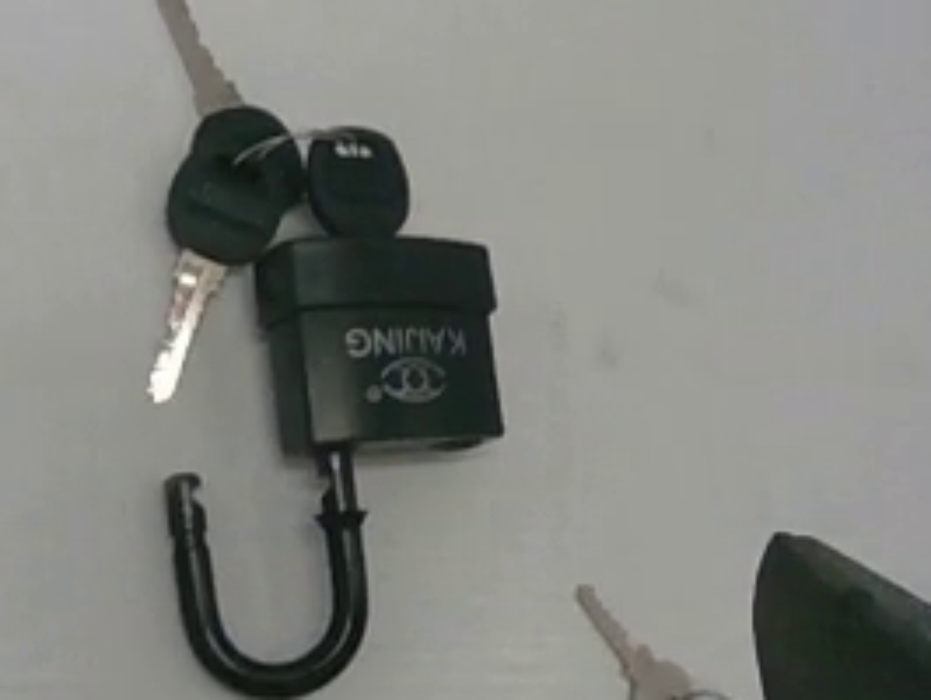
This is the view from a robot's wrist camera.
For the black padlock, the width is 5.3 cm.
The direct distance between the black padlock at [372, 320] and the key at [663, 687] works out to 12.3 cm.
